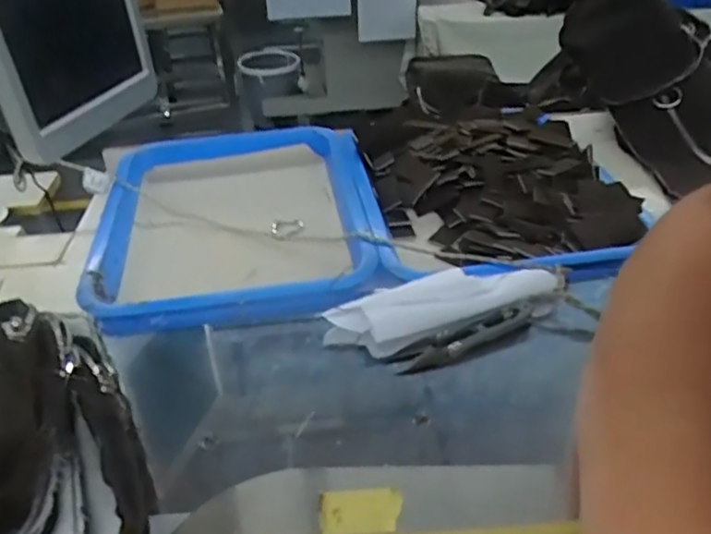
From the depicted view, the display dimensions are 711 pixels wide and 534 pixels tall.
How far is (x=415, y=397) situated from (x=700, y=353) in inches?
6.15

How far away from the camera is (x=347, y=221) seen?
529 mm

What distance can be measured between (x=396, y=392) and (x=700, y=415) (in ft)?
0.56

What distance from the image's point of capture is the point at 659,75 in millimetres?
929

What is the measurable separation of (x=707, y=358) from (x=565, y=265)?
0.640ft

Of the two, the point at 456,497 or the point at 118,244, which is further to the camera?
the point at 118,244

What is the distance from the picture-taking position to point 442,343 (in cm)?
40.9

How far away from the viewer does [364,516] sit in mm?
311

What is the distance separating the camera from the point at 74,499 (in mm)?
267

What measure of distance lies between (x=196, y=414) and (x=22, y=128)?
0.968ft

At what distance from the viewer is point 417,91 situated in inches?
30.68

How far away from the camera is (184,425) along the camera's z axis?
59.4 cm

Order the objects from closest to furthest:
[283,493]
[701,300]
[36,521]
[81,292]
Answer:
1. [36,521]
2. [701,300]
3. [283,493]
4. [81,292]

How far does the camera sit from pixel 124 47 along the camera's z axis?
52.3 centimetres

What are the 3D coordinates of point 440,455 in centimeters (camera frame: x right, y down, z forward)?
(4.6, 10.1, 33.8)

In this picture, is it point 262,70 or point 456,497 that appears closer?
point 456,497

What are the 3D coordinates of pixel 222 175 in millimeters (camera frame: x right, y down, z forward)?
(-137, -94, 651)

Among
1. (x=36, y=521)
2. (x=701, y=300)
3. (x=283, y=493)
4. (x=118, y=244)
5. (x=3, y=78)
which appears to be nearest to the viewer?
(x=36, y=521)

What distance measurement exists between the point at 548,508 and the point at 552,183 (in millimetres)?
311

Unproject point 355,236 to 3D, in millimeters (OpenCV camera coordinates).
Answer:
(0, -25, 503)

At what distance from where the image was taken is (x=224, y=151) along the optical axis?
669mm

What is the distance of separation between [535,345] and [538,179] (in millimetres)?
204

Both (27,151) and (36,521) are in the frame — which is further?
(27,151)
